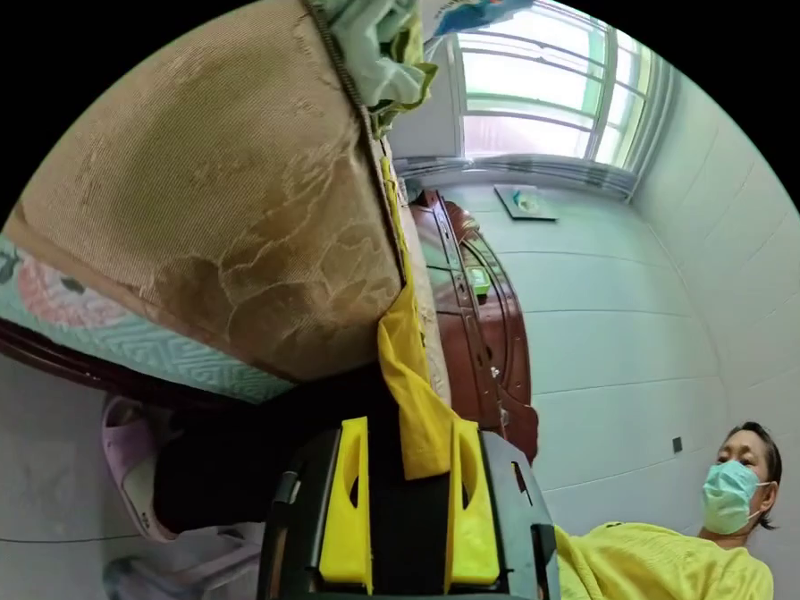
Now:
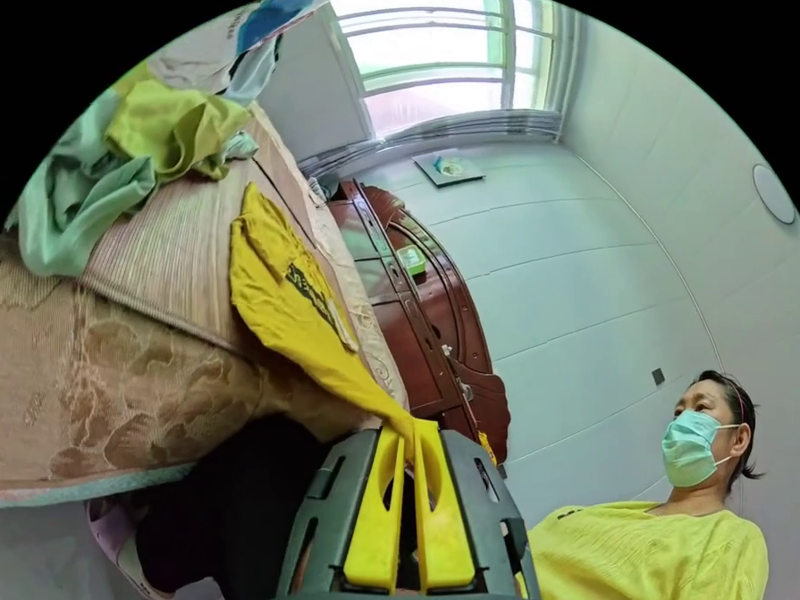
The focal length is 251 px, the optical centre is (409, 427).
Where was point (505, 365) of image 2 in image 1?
[542, 400]
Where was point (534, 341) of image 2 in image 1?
[573, 384]
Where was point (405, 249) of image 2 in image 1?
[473, 269]
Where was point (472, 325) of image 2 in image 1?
[521, 356]
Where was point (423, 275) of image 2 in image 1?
[484, 298]
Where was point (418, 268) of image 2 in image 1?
[482, 289]
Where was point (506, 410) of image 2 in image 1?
[535, 444]
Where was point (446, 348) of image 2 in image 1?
[494, 370]
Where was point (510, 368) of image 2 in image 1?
[547, 405]
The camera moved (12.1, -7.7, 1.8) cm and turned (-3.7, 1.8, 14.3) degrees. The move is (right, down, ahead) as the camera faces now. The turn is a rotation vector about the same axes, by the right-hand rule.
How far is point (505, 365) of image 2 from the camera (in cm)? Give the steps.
Match in image 1: (542, 400)
Lens distortion: too large to triangulate
Depth by eye ≈ 129.9 cm
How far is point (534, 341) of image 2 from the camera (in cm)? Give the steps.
Match in image 1: (573, 384)
Lens distortion: too large to triangulate
Depth by eye ≈ 128.0 cm
